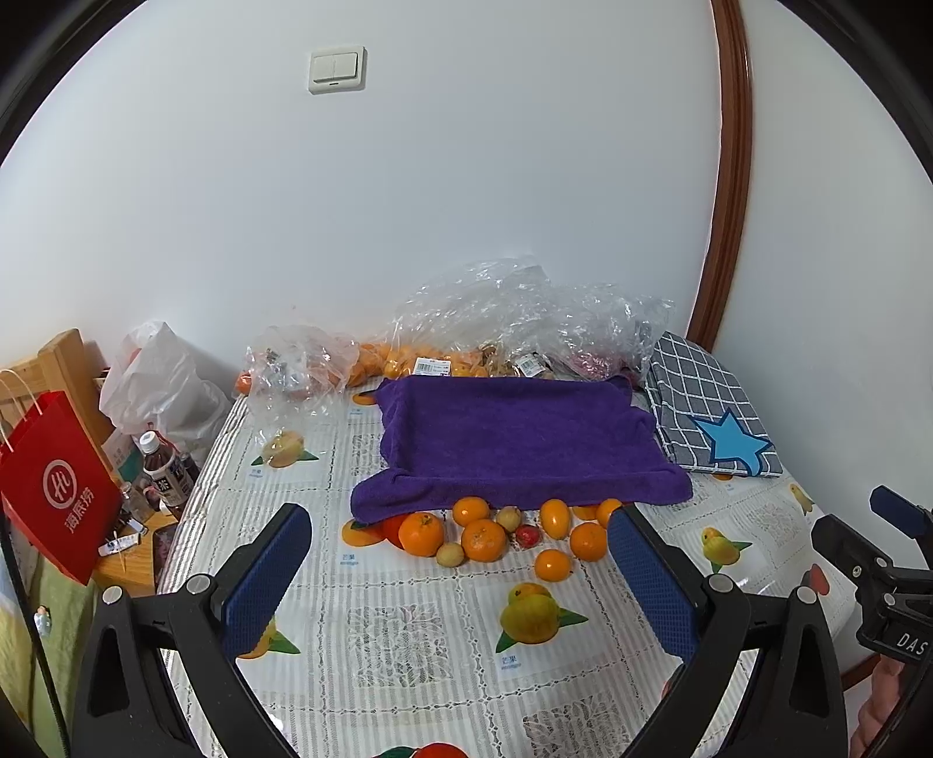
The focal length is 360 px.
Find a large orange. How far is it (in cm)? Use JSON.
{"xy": [484, 540], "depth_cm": 30.6}
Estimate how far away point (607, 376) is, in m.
0.569
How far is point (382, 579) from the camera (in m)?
0.291
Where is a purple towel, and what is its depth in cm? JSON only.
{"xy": [523, 443], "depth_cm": 46.0}
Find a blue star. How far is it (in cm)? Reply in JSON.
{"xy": [730, 441], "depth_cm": 45.1}
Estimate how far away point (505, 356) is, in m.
0.580
